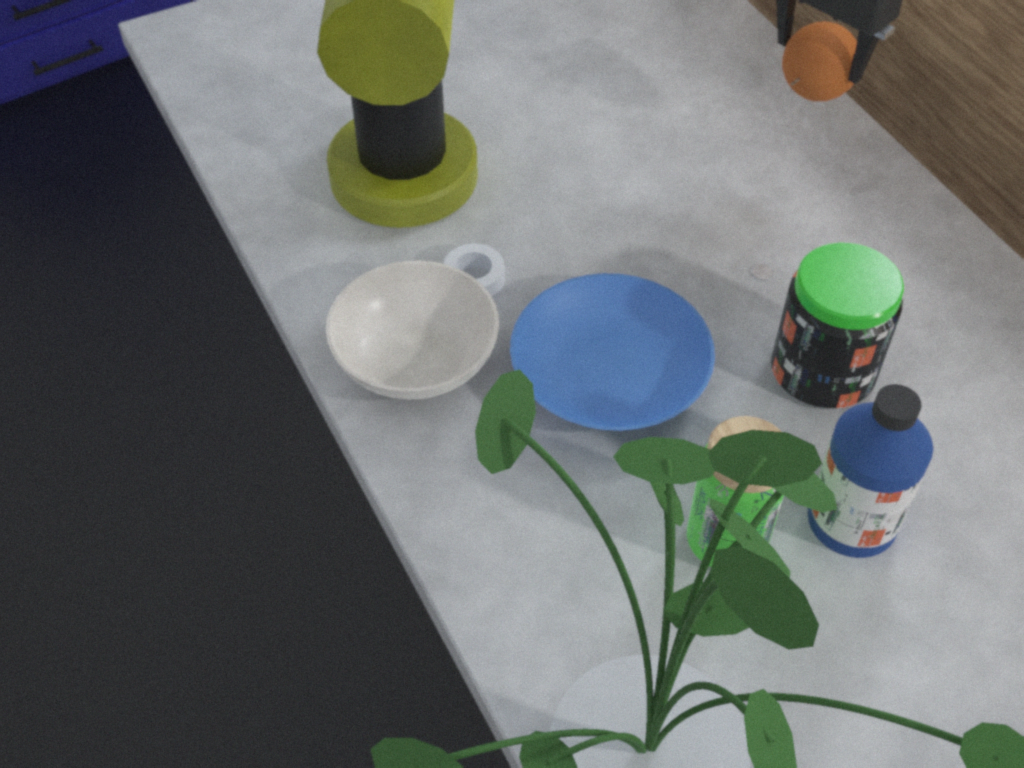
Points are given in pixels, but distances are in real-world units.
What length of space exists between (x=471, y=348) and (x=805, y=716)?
15.52 inches

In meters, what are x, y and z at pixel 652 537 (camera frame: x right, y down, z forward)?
(0.105, 0.115, 0.950)

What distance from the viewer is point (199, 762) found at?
60.90 inches

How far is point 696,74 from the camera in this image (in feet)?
4.23

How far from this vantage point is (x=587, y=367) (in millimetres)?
1047

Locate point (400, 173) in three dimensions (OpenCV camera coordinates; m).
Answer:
(-0.100, -0.189, 1.136)

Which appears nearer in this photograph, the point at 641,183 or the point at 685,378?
the point at 685,378

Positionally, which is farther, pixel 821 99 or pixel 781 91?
pixel 781 91

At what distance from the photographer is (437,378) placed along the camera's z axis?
1039 mm

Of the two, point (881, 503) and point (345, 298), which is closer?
point (881, 503)

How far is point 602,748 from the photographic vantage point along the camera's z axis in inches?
29.09

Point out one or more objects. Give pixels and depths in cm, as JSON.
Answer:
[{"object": "jar", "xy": [837, 325], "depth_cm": 94.8}, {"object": "bottle", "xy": [873, 473], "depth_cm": 86.0}]

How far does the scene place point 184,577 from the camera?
1.71 m

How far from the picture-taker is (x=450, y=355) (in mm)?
1055

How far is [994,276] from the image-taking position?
3.662ft

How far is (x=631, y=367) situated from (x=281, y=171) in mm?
399

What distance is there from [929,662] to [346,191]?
0.63 metres

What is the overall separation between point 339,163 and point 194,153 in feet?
0.53
